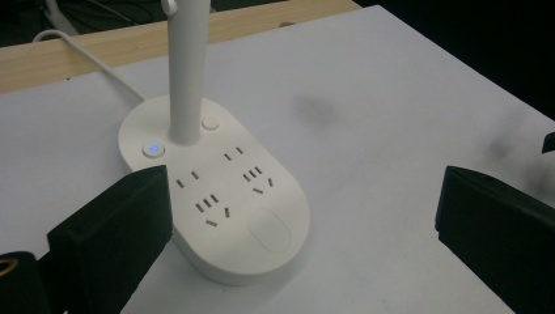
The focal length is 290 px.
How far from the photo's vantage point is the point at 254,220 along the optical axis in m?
0.20

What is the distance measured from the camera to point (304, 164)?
0.29 metres

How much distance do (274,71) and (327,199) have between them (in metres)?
0.19

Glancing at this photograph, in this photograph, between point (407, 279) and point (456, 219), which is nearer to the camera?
point (456, 219)

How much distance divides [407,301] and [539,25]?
0.88 m

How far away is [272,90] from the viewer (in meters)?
0.34

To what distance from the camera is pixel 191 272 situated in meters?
0.20

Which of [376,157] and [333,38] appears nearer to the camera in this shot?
[376,157]

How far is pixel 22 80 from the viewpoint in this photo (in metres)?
0.28

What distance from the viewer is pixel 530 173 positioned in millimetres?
384

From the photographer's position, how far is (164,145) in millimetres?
220

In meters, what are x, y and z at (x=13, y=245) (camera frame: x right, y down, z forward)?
(-0.172, 0.057, 0.184)

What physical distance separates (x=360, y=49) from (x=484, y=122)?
0.727ft

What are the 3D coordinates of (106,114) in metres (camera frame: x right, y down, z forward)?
(-0.158, -0.040, 0.261)

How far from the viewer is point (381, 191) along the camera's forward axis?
0.30 metres

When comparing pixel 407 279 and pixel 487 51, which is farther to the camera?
pixel 487 51

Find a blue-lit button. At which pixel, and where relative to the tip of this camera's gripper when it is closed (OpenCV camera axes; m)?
(153,149), offset (-0.103, -0.013, 0.100)

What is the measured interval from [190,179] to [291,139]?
12.9 centimetres

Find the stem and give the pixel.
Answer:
(186, 72)
